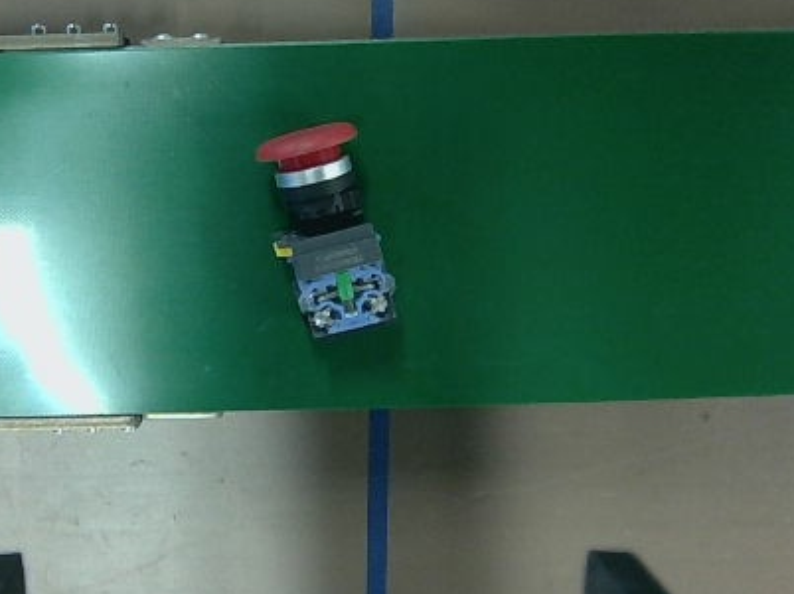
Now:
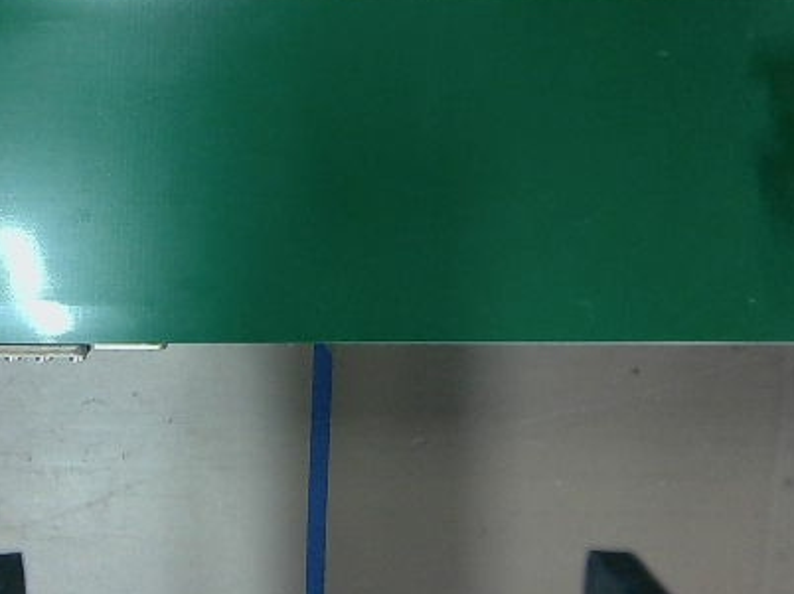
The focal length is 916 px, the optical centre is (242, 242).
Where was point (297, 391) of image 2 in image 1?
[351, 447]
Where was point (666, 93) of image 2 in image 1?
[741, 137]
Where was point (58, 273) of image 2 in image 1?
[104, 339]
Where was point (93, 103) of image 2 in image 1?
[140, 165]
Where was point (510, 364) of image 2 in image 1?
[573, 412]
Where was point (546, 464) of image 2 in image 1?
[612, 515]
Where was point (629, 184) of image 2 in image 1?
[703, 233]
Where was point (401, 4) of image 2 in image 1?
[460, 53]
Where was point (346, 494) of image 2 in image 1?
[405, 551]
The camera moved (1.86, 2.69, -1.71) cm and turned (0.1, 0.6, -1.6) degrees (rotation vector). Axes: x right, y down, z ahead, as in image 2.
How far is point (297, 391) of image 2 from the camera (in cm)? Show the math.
In image 1: (351, 447)
Lens distortion: small
Without the rotation = (351, 447) rotated by (-0.1, -0.6, 1.6) degrees = (336, 451)
Parallax in y = 451 − 391 = 60 px
Pixels from centre = 451 − 242 = 209 px
Depth = (focal length × move down − pixels from centre × move ahead) ÷ parallax = (916 × 2.69 − 209 × (-1.71)) ÷ 60 = (2464.04 − (-357.39)) ÷ 60 = 2821.43 ÷ 60 = 47.0 cm
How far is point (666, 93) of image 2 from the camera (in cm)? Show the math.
In image 1: (741, 137)
Lens distortion: small
Without the rotation = (741, 137) rotated by (-0.1, -0.6, 1.6) degrees = (731, 153)
Parallax in x = 731 − 666 = 65 px
Pixels from centre = 731 − 242 = 489 px
Depth = (focal length × move right − pixels from centre × move ahead) ÷ parallax = (916 × 1.86 − 489 × (-1.71)) ÷ 65 = (1703.76 − (-836.19)) ÷ 65 = 2539.95 ÷ 65 = 39.1 cm
